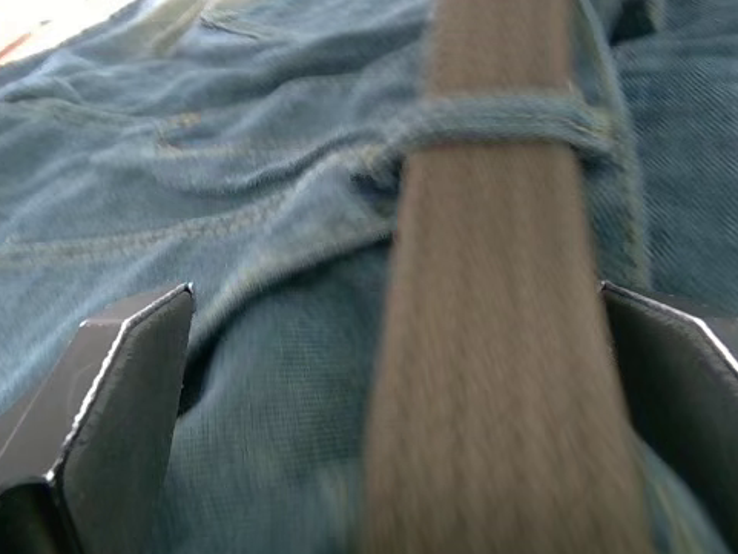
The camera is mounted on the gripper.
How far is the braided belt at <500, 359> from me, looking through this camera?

Approximately 8.1 centimeters.

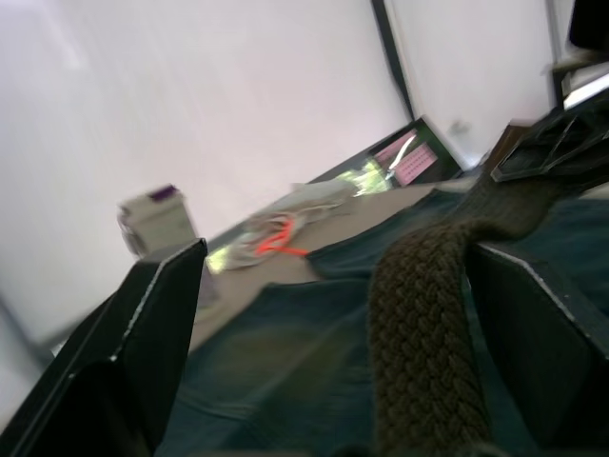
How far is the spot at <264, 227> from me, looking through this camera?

Approximately 73.5 centimeters.

